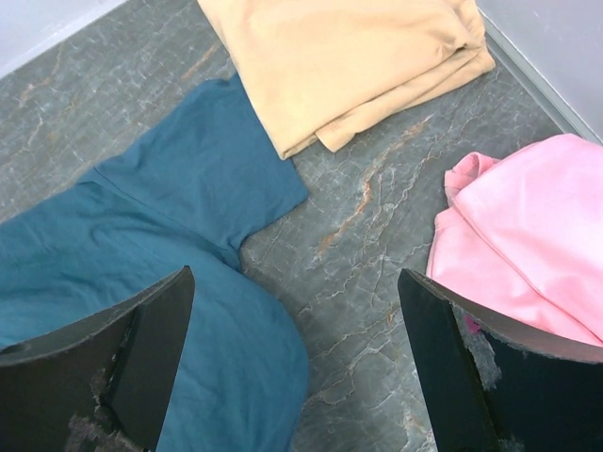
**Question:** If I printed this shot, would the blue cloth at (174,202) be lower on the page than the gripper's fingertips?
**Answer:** No.

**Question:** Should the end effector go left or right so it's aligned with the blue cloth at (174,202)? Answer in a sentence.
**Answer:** To bring the tool in line with the blue cloth at (174,202), nudge it left.

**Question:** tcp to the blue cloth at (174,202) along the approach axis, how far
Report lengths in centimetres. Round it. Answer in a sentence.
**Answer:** Ignoring sideways offset, the blue cloth at (174,202) is ahead of the fingertips along the gripper's axis by 19 cm.

